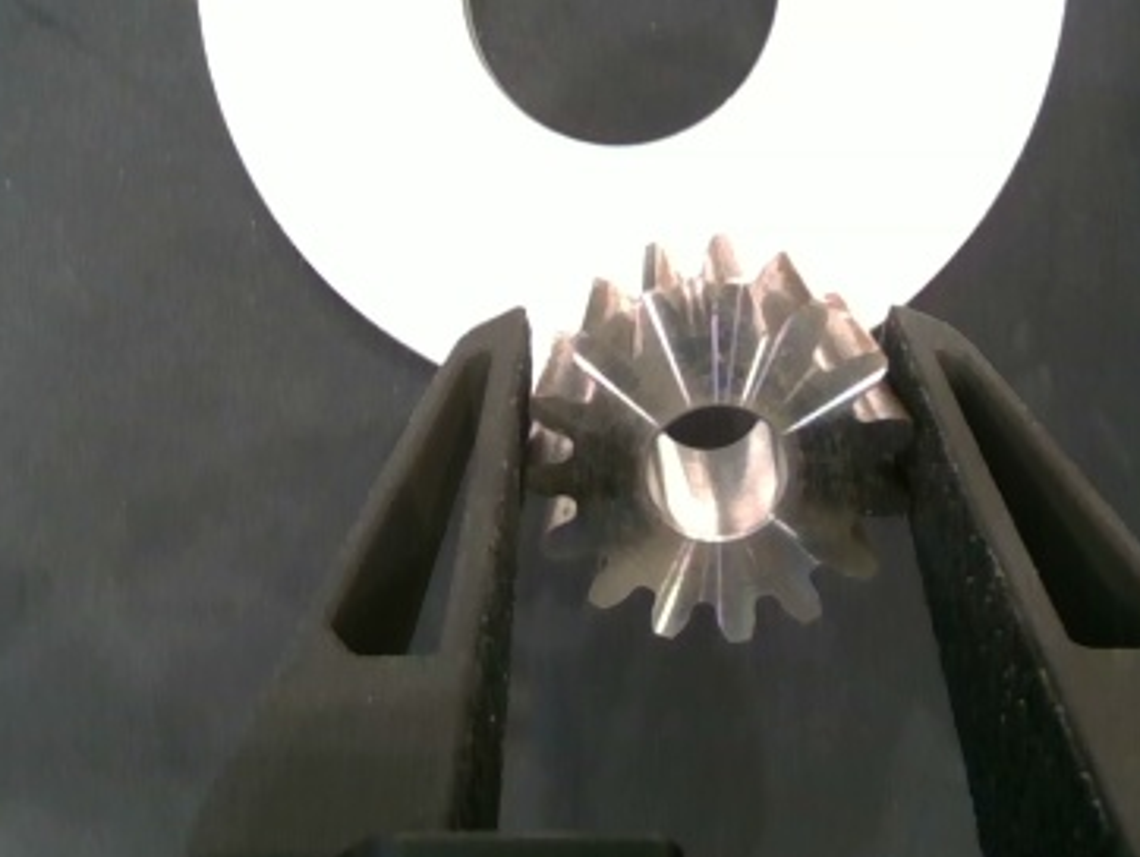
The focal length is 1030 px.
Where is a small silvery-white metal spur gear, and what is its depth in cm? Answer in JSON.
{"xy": [754, 467], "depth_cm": 11.4}
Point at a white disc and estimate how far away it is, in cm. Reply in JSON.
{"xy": [458, 215], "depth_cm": 17.3}
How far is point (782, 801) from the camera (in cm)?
19.4
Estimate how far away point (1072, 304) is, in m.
0.169
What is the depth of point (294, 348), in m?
0.183
